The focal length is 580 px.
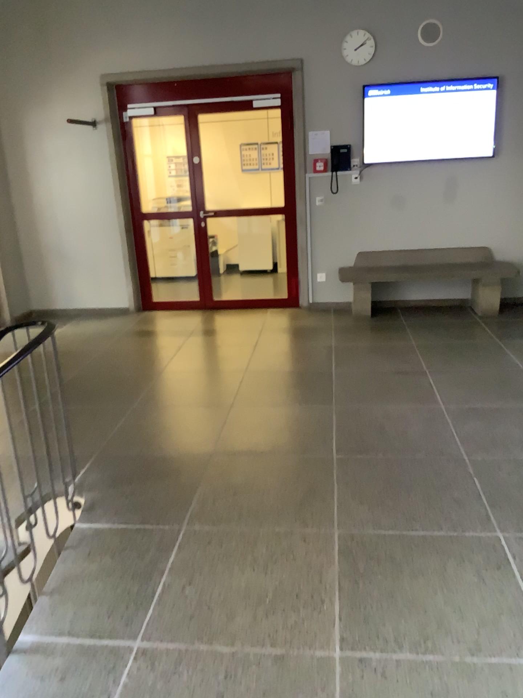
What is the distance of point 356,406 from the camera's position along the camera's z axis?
3838mm

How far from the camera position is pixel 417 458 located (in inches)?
123

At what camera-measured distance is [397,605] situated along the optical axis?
212 centimetres

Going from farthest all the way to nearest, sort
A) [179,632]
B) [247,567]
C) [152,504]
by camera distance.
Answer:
[152,504]
[247,567]
[179,632]

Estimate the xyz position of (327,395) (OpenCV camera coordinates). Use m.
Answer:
(0.46, 0.37, 4.05)

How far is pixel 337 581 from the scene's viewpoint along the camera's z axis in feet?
7.43

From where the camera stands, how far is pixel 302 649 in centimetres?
196

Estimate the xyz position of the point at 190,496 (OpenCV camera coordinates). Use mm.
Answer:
(-345, 768, 2896)

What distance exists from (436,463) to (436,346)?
1988 millimetres

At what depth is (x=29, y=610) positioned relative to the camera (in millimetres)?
2186

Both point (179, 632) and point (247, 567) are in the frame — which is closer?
point (179, 632)

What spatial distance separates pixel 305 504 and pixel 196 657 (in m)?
0.97

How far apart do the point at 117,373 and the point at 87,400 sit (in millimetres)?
565

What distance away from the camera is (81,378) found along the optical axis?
181 inches

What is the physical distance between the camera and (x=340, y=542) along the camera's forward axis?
248cm

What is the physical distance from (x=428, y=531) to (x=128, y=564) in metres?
1.28

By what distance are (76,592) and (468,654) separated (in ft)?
4.73

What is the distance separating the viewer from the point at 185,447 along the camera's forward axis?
3.41 metres

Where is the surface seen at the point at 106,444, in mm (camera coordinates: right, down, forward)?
(-918, 614, 3480)

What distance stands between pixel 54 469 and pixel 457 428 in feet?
7.36

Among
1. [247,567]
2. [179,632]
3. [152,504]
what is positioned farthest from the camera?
[152,504]
